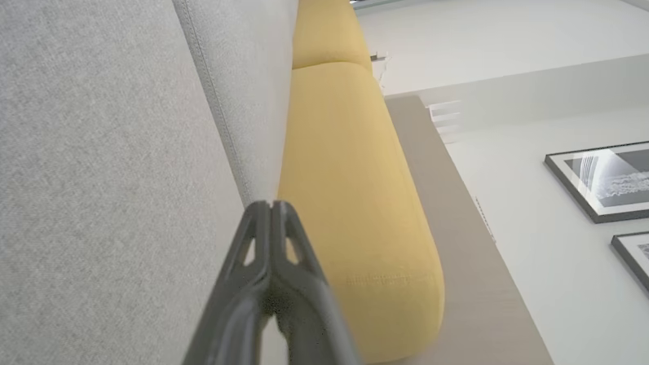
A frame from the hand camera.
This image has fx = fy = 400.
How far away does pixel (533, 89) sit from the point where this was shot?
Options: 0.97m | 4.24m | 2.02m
2.02m
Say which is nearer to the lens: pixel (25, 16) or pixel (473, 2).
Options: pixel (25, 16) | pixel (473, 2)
pixel (25, 16)
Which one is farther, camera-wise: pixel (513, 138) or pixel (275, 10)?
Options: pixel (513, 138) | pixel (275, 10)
pixel (513, 138)
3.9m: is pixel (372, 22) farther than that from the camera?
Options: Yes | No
No
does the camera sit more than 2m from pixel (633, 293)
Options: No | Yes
No
